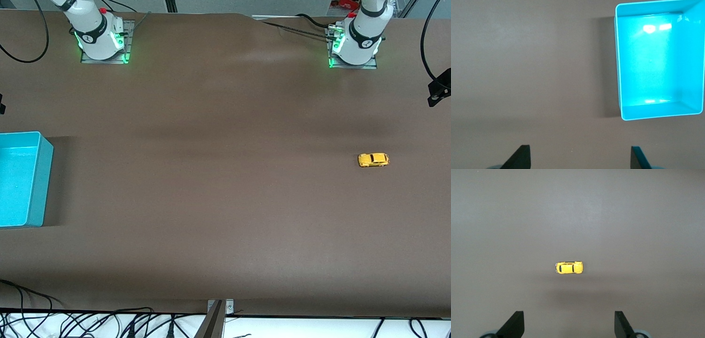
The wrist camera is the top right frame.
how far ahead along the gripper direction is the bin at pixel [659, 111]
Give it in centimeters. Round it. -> 36 centimetres.
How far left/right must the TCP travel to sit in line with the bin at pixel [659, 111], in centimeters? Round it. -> Right 22 centimetres.
